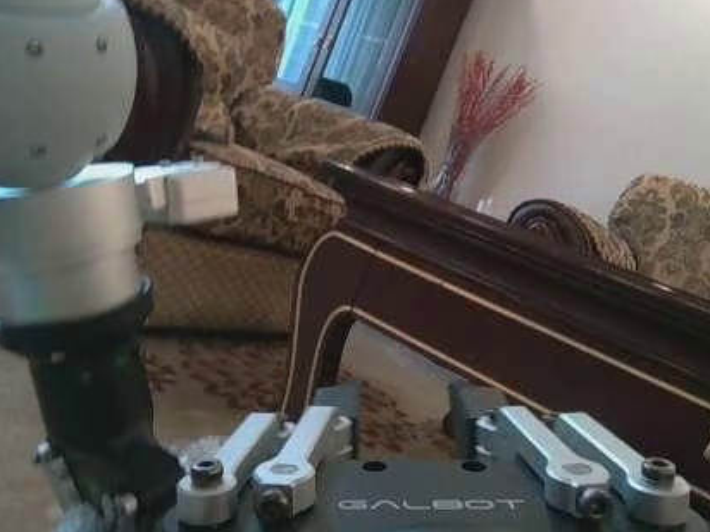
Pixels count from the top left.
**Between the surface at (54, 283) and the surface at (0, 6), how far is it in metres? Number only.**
0.11

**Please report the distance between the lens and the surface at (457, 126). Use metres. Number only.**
3.17

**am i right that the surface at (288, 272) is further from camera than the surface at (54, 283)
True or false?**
true

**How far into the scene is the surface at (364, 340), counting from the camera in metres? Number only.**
2.28

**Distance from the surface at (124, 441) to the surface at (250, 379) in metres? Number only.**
1.22

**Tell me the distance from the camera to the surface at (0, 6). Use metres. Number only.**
0.23

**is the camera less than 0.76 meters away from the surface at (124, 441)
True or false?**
true

